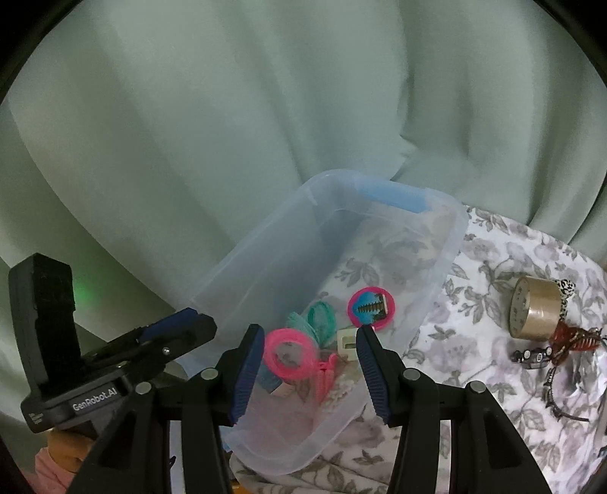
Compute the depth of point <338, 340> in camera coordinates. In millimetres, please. 293 mm
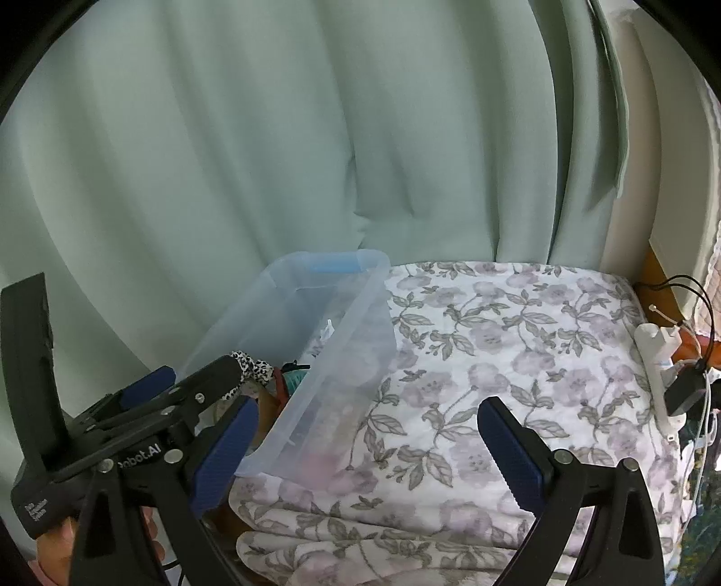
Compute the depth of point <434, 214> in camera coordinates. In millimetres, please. 466 mm
